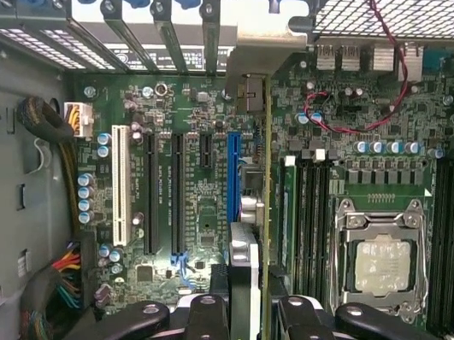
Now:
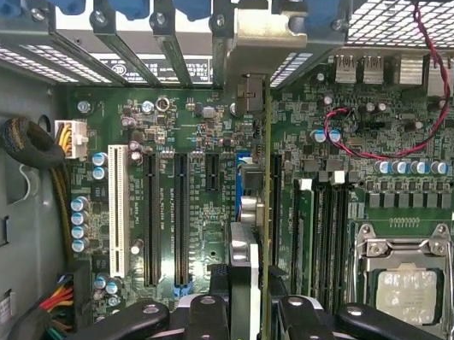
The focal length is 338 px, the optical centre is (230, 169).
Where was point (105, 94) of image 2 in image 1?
[109, 80]
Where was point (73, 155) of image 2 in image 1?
[80, 134]
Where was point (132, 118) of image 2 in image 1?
[133, 102]
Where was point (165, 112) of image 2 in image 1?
[163, 96]
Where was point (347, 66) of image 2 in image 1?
[327, 54]
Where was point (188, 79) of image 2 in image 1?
[184, 66]
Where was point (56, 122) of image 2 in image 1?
[66, 104]
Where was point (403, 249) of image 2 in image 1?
[380, 221]
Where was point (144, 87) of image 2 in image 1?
[144, 74]
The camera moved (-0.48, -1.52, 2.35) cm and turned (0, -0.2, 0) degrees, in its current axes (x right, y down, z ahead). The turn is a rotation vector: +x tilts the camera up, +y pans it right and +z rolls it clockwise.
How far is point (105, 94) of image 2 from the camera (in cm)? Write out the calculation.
Match in image 1: (109, 80)
Lens distortion: small
Without the rotation = (109, 80) rotated by (0, 0.2, 0) degrees = (110, 80)
Parallax in y = 80 - 94 = -14 px
Pixels from centre = 80 - 169 = -89 px
Depth = (focal length * move down - pixels from centre * move ahead) / parallax = (338 * (-1.52) - (-89) * 2.35) / (-14) = (-513.76 - (-209.15)) / (-14) = -304.61 / (-14) = 21.8 cm
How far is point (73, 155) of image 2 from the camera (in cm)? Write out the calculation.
Match in image 1: (80, 134)
Lens distortion: small
Without the rotation = (80, 134) rotated by (0, 0.2, 0) degrees = (81, 134)
Parallax in y = 134 - 155 = -21 px
Pixels from centre = 134 - 169 = -35 px
Depth = (focal length * move down - pixels from centre * move ahead) / parallax = (338 * (-1.52) - (-35) * 2.35) / (-21) = (-513.76 - (-82.25)) / (-21) = -431.51 / (-21) = 20.5 cm
